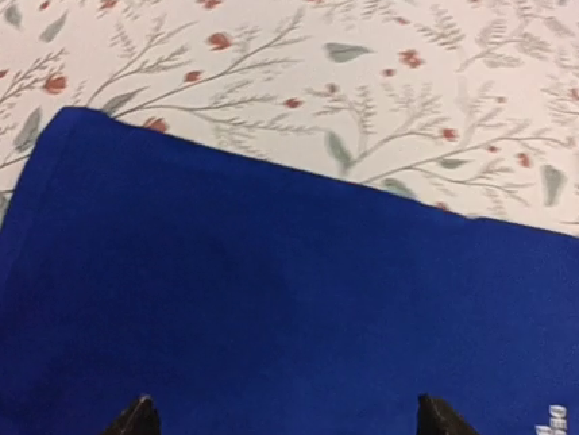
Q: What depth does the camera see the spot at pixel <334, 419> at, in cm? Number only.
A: 19.6
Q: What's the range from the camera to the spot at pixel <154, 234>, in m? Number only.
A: 0.218
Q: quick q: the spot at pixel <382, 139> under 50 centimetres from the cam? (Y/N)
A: Y
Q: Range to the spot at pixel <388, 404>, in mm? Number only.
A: 201
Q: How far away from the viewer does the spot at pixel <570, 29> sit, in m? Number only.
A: 0.334
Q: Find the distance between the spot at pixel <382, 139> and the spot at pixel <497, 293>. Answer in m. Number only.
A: 0.108
